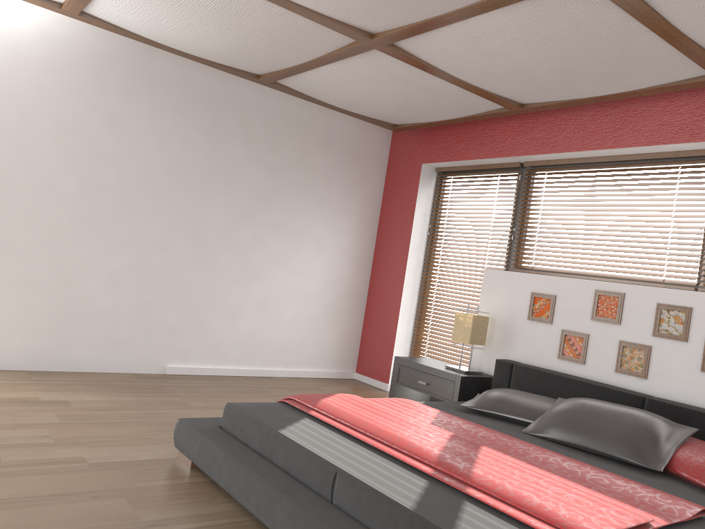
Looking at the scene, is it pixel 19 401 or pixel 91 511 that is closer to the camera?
pixel 91 511

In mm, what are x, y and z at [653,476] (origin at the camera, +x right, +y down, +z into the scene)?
(1347, 947, 2731)

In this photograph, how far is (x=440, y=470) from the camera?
2240mm

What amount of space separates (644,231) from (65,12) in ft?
13.1

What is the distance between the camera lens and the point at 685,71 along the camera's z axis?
336 cm

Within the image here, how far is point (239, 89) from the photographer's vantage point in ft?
16.4

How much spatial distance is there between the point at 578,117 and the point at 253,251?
2757 millimetres

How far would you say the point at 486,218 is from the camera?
5.13 meters

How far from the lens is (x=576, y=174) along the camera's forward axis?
4.58 metres

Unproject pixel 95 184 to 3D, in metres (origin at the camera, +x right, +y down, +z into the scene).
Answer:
(-1.85, -0.57, 4.40)

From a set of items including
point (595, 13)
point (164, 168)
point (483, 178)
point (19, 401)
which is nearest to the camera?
point (595, 13)

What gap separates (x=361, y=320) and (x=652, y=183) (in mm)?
2900

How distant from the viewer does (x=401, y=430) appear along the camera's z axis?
2632 mm

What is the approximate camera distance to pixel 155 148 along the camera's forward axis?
15.2 feet

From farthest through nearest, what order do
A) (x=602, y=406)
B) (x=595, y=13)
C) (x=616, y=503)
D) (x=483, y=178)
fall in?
(x=483, y=178), (x=602, y=406), (x=595, y=13), (x=616, y=503)

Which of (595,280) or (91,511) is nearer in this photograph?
(91,511)

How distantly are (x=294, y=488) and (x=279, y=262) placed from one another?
325cm

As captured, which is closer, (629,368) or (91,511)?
(91,511)

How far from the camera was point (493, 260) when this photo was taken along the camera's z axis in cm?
500

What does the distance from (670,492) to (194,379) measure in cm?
342

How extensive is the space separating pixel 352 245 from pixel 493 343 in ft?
5.94

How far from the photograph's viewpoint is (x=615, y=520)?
192 cm

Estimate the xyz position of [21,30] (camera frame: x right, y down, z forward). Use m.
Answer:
(-2.19, -1.55, 4.05)
